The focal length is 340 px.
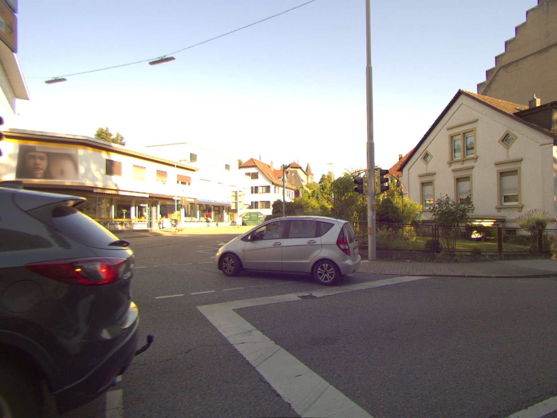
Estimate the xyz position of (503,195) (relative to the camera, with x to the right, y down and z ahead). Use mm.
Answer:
(14204, -798, 20988)

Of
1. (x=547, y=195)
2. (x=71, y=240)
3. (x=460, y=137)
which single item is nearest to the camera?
(x=71, y=240)

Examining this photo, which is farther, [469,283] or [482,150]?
[482,150]

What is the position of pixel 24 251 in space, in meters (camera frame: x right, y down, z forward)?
(-1.47, 0.24, 2.04)

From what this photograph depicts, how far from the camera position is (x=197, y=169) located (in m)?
42.0

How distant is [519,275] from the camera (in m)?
9.70

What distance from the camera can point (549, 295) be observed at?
664 cm

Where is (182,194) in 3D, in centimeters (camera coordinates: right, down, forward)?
(-1098, -154, 3983)

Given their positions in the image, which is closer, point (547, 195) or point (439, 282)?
point (439, 282)

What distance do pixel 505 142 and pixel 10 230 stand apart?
24.3 m

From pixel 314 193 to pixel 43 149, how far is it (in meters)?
46.7

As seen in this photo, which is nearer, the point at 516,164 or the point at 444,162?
the point at 516,164

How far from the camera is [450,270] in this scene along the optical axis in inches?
393

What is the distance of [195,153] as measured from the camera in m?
45.0

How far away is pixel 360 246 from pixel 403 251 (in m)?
4.39

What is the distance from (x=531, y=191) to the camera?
18845 millimetres

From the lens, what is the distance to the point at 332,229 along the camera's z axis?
821 cm

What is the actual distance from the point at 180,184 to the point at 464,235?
108 ft

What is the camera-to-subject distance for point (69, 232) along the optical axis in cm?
224

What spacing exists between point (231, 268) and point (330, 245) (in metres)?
2.70

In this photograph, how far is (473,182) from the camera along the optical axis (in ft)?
72.4

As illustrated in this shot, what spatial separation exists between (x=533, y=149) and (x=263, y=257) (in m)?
18.5

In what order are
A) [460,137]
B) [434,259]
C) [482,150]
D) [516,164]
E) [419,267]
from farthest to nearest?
[460,137]
[482,150]
[516,164]
[434,259]
[419,267]
